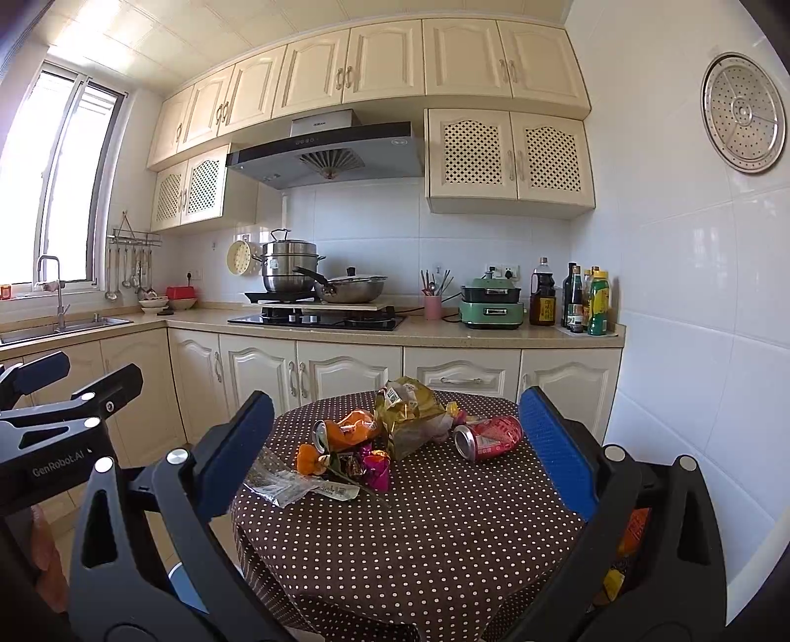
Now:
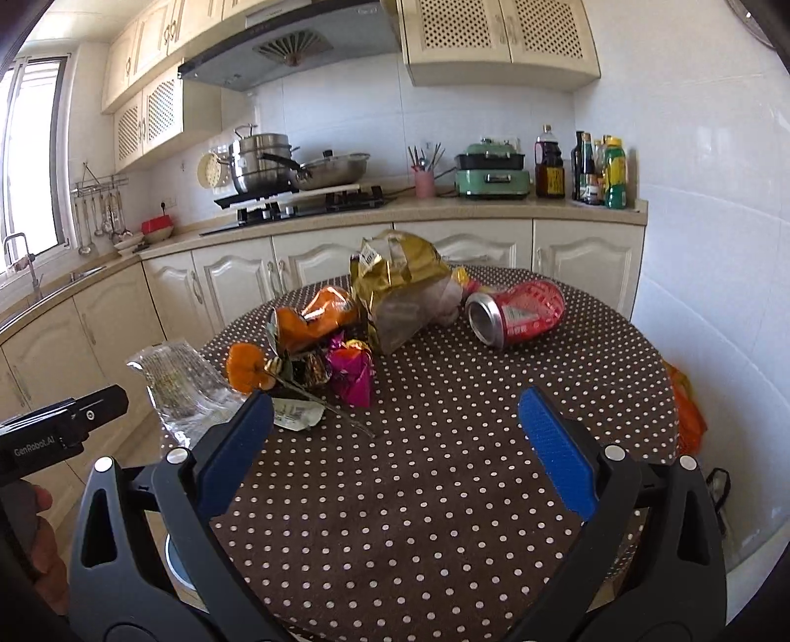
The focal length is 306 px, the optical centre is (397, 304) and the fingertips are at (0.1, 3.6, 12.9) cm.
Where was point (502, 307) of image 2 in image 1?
[476, 436]
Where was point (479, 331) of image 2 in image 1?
[460, 449]
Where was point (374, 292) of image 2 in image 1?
[395, 422]
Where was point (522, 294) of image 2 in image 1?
[493, 426]
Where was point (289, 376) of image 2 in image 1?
[337, 468]
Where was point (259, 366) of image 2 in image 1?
[317, 460]
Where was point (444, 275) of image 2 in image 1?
[441, 413]
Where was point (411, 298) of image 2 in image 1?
[418, 426]
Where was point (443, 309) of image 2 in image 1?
[438, 433]
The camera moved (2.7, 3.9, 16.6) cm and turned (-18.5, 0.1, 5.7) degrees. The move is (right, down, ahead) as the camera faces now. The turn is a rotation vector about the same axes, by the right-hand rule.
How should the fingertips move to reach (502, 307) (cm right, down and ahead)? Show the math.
Same point in image 1: (476, 436)
Lens distortion: too large to triangulate
Depth by eye: about 27.1 cm
Right of the camera: about 9.8 cm
Down from the camera: about 0.3 cm
Offset = (right, down, depth) - fingertips = (9.8, 0.3, 27.1) - (0.1, 3.6, 12.9) = (9.7, -3.3, 14.2) cm
Between the fingers? no
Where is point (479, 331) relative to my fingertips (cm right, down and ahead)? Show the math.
Same point in image 1: (460, 449)
Lens distortion: too large to triangulate
Depth by eye: about 31.4 cm
Right of the camera: about 8.7 cm
Down from the camera: about 2.9 cm
Offset = (right, down, depth) - fingertips = (8.7, 2.9, 31.4) - (0.1, 3.6, 12.9) = (8.6, -0.7, 18.5) cm
Between the fingers? no
